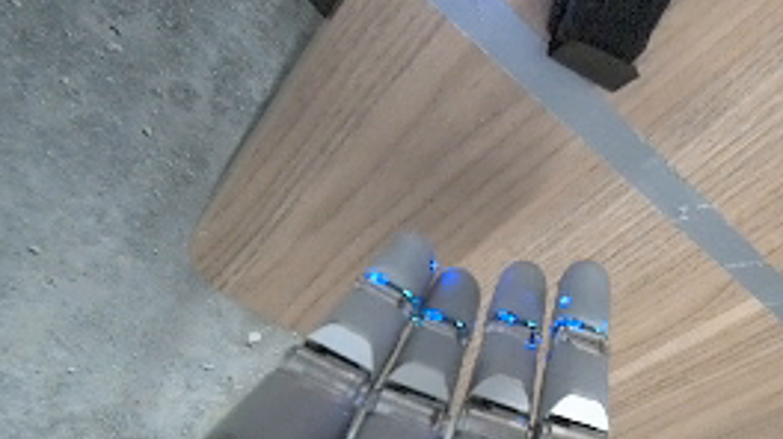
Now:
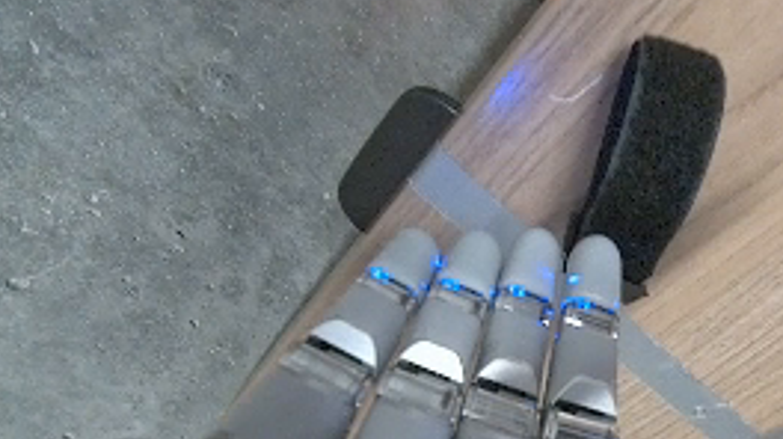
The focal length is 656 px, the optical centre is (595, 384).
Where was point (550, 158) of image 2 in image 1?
out of view
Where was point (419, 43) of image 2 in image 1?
out of view
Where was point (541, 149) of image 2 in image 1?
out of view
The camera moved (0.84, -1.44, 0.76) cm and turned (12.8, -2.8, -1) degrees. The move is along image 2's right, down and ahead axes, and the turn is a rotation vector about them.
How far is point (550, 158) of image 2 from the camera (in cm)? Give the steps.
In image 1: out of view, so can't triangulate
Depth ~ 22.0 cm
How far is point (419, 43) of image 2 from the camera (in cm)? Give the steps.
In image 1: out of view, so can't triangulate
Depth ~ 68.4 cm
